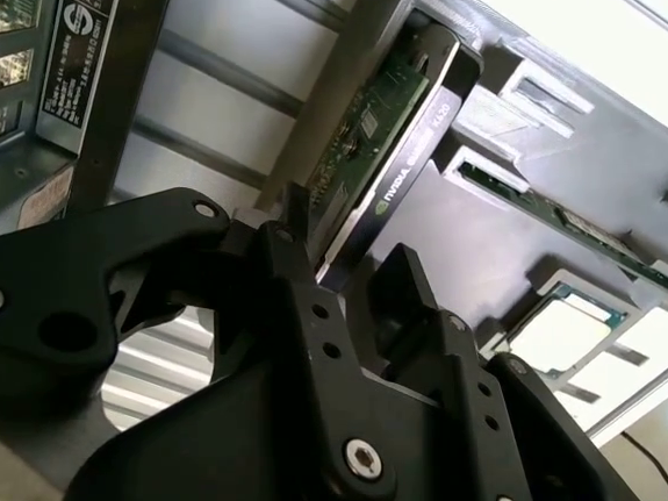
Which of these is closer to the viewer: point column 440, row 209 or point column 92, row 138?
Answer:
When point column 440, row 209 and point column 92, row 138 are compared by distance to the camera, the closer is point column 92, row 138.
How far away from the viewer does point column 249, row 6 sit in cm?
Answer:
The depth at point column 249, row 6 is 17.9 cm.
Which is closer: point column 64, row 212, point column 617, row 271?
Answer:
In the depth comparison of point column 64, row 212 and point column 617, row 271, the closer one is point column 64, row 212.
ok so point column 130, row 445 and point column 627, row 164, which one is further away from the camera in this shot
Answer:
Of point column 130, row 445 and point column 627, row 164, the more distant from the viewpoint is point column 627, row 164.
